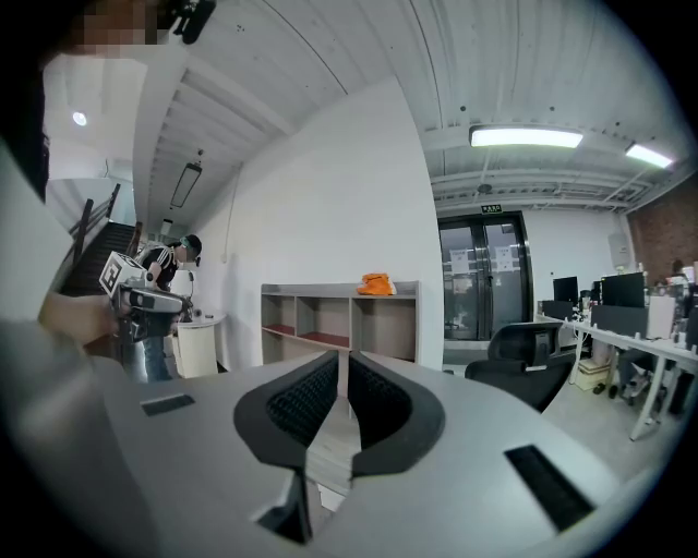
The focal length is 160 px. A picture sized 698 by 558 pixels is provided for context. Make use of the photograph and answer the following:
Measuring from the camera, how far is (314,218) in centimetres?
96.3

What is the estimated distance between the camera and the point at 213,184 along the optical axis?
201.1 cm

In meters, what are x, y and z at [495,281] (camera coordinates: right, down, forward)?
(2.774, 0.149, 2.407)

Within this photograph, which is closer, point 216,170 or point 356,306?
point 356,306

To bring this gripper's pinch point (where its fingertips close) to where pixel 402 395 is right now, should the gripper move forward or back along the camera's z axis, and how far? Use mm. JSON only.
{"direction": "back", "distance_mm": 50}

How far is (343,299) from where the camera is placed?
819 millimetres

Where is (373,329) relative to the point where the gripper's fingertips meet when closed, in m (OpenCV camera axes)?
(0.137, 0.203, 0.616)

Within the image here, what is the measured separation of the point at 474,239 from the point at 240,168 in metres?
4.08

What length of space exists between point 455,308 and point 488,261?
1.11m

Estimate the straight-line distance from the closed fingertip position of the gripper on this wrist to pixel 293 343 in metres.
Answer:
0.99

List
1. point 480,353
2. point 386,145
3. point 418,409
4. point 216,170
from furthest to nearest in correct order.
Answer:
point 480,353
point 216,170
point 386,145
point 418,409

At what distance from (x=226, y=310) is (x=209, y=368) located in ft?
2.10

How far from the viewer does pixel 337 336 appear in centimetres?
79.4

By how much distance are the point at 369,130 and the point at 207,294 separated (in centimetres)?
255.9

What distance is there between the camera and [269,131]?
1359 mm

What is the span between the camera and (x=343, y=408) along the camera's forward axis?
0.66 m

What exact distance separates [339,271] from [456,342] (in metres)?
3.05

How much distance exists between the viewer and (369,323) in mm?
736

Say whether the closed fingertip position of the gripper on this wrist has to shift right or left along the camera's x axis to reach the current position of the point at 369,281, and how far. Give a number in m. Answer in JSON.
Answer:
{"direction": "right", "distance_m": 0.103}

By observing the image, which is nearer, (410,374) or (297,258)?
(410,374)

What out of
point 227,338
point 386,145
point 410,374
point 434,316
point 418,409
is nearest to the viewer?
point 418,409

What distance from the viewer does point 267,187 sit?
4.260ft

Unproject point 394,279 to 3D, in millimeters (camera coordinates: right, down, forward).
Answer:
(214, 26, 698)

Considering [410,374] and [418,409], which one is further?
[410,374]

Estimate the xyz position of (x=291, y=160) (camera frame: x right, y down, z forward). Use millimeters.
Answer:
(-442, -941, 1178)

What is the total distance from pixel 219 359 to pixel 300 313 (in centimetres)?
170.7

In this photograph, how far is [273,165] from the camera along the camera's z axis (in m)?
1.32
